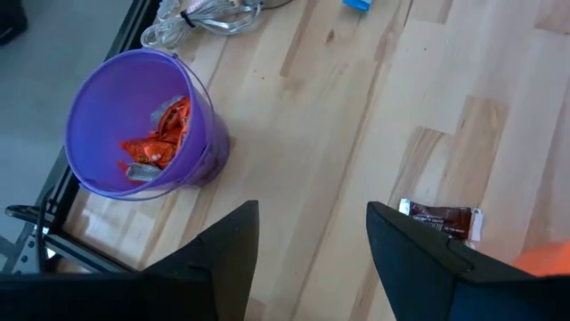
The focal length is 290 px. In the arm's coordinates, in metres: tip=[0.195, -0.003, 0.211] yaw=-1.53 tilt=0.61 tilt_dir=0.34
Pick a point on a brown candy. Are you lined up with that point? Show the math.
Brown candy: at (440, 218)
Spot straight below the gripper: (337, 224)
Offset right in the image: about 0.103 m
Offset up in the image: about 0.006 m
Image right, in the arm's axes = (cos(yaw), sin(yaw)) = (cos(-1.53), sin(-1.53)) = (0.041, -0.999)
Image up, in the arm's axes = (-sin(yaw), cos(yaw)) = (0.999, 0.041)
Move = offset right * image right + offset up * image up = 0.103 * (0.041, -0.999) + 0.006 * (0.999, 0.041) = (0.010, -0.103) m
New position = tip + move = (0.195, -0.003) + (0.010, -0.103) = (0.205, -0.106) m
Distance to move = sqrt(0.010^2 + (-0.103)^2) = 0.103 m
Lined up (within 0.02 m)? 0.103 >= 0.02, so no
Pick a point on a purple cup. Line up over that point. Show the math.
Purple cup: at (139, 125)
Spot straight below the gripper: (337, 224)
Offset right in the image: about -0.236 m
Offset up in the image: about 0.120 m
Image right, in the arm's axes = (cos(yaw), sin(yaw)) = (cos(-1.53), sin(-1.53)) = (0.041, -0.999)
Image up, in the arm's axes = (-sin(yaw), cos(yaw)) = (0.999, 0.041)
Move = offset right * image right + offset up * image up = -0.236 * (0.041, -0.999) + 0.120 * (0.999, 0.041) = (0.110, 0.241) m
New position = tip + move = (0.195, -0.003) + (0.110, 0.241) = (0.305, 0.238) m
Distance to move = sqrt(0.110^2 + 0.241^2) = 0.265 m
Lined up to begin with (within 0.02 m)? 0.265 >= 0.02, so no
